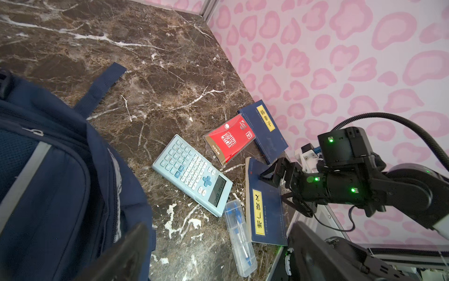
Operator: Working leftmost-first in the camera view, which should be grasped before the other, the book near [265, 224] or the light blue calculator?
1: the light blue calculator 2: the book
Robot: 1
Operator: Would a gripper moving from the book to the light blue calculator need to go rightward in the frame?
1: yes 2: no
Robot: 2
